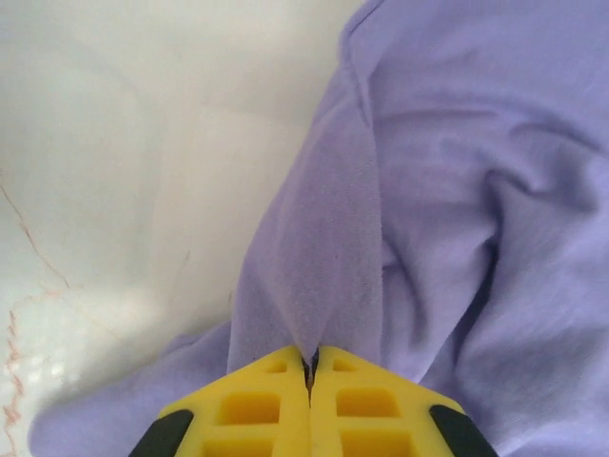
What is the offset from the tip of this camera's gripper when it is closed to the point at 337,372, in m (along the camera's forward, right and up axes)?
(-0.018, 0.005, 0.005)

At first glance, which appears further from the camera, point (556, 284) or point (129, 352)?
point (129, 352)

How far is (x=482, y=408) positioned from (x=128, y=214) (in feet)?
0.464

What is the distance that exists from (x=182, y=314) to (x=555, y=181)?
0.456ft

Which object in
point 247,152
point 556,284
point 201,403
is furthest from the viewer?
point 247,152

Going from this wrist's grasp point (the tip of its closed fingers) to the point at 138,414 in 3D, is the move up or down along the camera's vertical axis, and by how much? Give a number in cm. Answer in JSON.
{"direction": "down", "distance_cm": 3.4}

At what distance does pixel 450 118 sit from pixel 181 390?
136mm

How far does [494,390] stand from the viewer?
11.7cm

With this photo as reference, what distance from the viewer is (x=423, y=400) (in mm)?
65

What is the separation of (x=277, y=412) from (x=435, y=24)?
13.6 centimetres

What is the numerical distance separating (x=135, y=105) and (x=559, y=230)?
15.4 centimetres

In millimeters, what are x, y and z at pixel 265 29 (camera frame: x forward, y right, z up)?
(141, -15, 75)

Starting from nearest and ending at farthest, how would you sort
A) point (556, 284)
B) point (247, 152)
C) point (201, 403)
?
point (201, 403) < point (556, 284) < point (247, 152)

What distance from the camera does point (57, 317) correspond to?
145 millimetres

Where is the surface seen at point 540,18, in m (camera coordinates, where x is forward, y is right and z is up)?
(0.133, 0.084, 0.075)

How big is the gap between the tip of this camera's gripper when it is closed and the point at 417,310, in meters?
0.049

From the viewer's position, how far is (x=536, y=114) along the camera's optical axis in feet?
0.424

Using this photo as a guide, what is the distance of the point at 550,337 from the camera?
0.373ft

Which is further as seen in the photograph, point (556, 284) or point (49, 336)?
point (49, 336)

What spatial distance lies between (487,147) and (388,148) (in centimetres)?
3.4

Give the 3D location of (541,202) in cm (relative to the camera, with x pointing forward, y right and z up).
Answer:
(11.9, 7.6, 0.8)

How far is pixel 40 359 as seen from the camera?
14.5 cm

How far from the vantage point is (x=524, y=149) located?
12.7cm

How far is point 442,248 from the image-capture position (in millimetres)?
125

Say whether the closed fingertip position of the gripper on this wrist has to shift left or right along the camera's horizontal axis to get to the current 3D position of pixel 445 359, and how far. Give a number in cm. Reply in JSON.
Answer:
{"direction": "right", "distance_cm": 4.7}

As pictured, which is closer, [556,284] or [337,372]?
[337,372]

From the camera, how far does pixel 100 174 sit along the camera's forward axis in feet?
0.471
